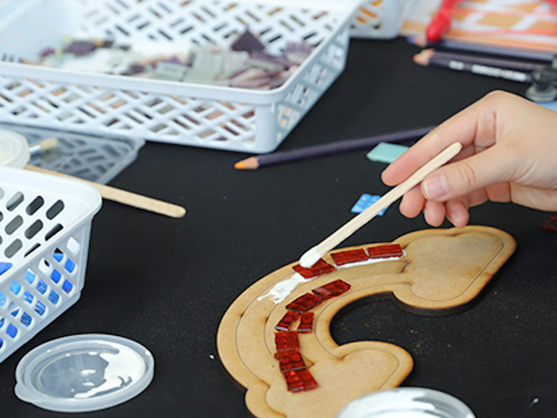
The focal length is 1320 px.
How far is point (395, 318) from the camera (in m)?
0.736
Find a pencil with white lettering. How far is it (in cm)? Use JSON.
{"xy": [478, 65], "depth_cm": 96.8}
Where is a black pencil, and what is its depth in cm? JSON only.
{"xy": [330, 148], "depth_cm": 87.7}
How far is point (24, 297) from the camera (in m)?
0.729
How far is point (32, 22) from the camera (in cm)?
97.9
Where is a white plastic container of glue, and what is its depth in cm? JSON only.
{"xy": [412, 417], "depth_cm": 65.1}
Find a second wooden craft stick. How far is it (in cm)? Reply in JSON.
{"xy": [122, 196], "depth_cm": 83.7}
